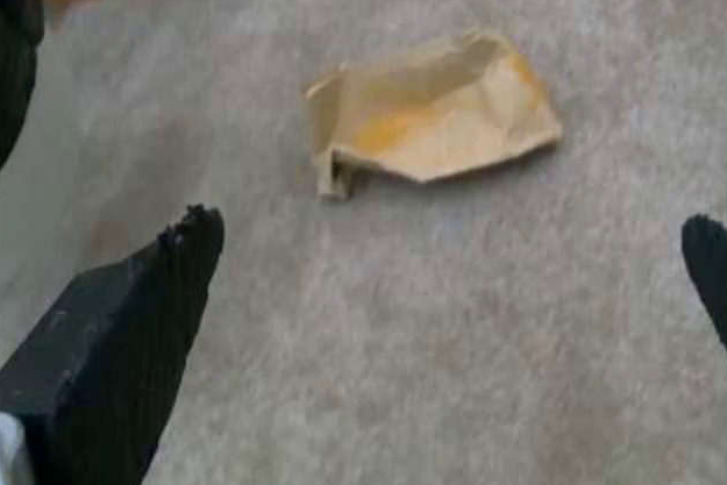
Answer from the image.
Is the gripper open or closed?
The gripper is open, with its fingers spread wide apart.
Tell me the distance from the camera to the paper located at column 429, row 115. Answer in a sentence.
The paper located at column 429, row 115 has a depth from the camera of 14.9 inches.
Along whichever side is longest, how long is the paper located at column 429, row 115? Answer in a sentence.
The span of the paper located at column 429, row 115 along its longest direction is 6.4 inches.
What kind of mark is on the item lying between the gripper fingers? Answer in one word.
Stain
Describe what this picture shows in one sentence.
A crumpled piece of brown paper with yellow-orange patches lies on a greyish-beige carpet, with black gripper fingers at the left and right edges.
